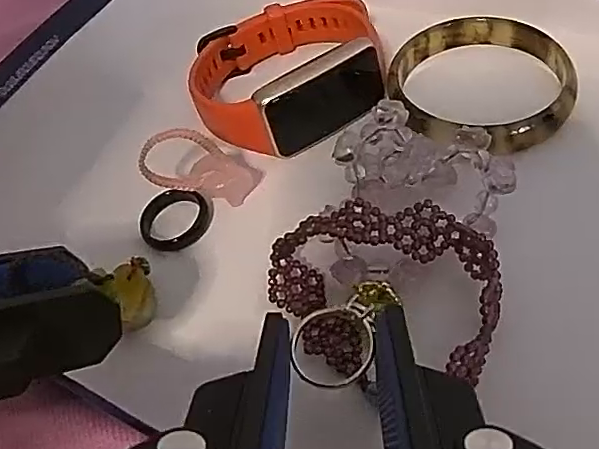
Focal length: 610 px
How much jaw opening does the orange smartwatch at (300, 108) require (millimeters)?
That'd be about 60mm.
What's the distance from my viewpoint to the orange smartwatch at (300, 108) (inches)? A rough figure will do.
It's roughly 7in from the lens.
